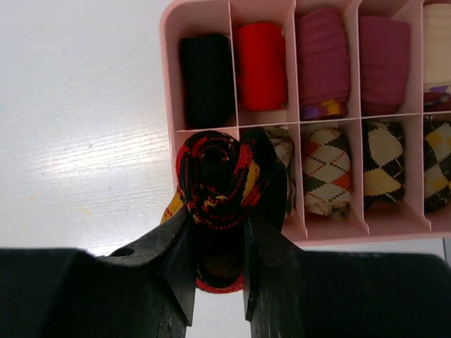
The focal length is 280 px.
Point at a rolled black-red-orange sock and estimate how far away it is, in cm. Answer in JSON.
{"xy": [215, 172], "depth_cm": 12.3}
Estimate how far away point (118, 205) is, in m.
0.350
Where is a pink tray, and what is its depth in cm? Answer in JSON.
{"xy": [168, 70], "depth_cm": 25.0}
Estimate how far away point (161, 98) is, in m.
0.334
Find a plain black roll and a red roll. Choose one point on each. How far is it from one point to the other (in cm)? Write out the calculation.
Plain black roll: pixel (206, 77), depth ~ 28.4 cm
Red roll: pixel (261, 63), depth ~ 28.1 cm
Difference in the image plane ~ 5.9 cm
Depth difference = 28.4 - 28.1 = 0.3 cm
Straight-line distance = sqrt(difference in the image plane**2 + depth difference**2) = sqrt(5.9**2 + 0.3**2) = 5.9 cm
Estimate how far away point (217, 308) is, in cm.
36.1
